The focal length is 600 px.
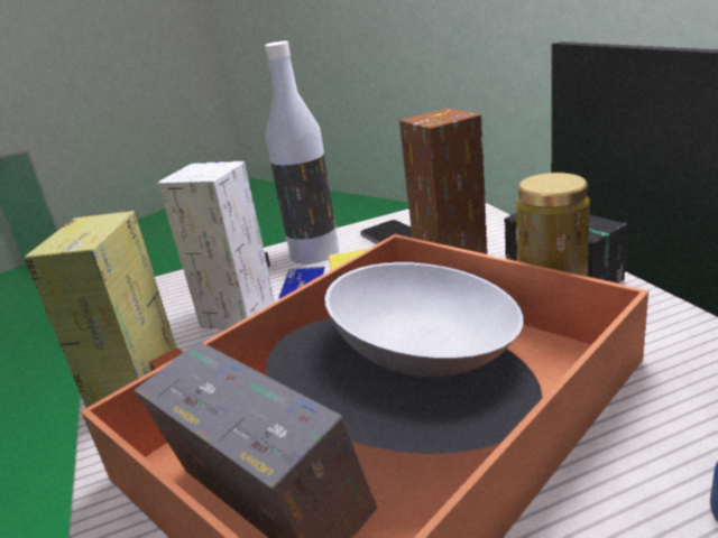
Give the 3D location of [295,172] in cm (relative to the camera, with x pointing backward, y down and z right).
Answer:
(-81.5, -13.1, -8.6)

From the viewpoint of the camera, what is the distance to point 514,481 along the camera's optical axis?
41.1 cm

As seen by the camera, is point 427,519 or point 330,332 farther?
point 330,332

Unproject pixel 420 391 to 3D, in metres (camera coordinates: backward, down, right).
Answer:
(-0.539, 0.110, 0.055)

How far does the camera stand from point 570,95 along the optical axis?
3.321 feet

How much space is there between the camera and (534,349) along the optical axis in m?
0.607

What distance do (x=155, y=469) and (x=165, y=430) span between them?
0.058 metres

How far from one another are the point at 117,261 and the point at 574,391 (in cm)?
43.1

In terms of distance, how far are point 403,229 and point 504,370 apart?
39.5 centimetres

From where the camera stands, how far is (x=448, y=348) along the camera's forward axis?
0.605 m

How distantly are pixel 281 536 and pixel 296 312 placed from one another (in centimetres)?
26.7

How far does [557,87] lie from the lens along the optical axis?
103.9 cm

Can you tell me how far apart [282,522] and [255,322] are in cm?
24.7

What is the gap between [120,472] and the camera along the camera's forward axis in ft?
1.578

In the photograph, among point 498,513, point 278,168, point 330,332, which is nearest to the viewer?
point 498,513

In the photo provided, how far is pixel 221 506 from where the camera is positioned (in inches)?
18.69

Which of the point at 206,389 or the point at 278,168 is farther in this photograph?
the point at 278,168

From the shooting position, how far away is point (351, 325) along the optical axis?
606 mm

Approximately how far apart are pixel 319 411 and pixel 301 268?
1.586ft

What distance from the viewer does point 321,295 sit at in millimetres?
660

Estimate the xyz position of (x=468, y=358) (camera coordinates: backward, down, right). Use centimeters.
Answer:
(-50.5, 7.5, 9.2)

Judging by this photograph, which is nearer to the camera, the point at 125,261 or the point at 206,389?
the point at 206,389

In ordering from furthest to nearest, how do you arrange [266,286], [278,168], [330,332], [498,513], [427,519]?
[278,168] → [266,286] → [330,332] → [427,519] → [498,513]
